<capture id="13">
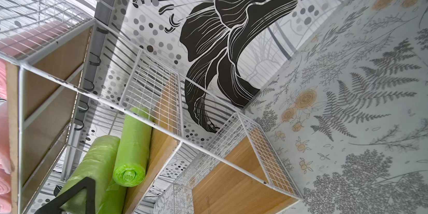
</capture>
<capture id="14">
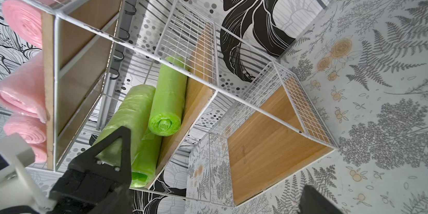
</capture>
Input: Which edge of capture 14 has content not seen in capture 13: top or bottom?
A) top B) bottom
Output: B
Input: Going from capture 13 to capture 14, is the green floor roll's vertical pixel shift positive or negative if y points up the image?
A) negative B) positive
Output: B
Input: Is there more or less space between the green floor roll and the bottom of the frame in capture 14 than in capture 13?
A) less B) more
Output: B
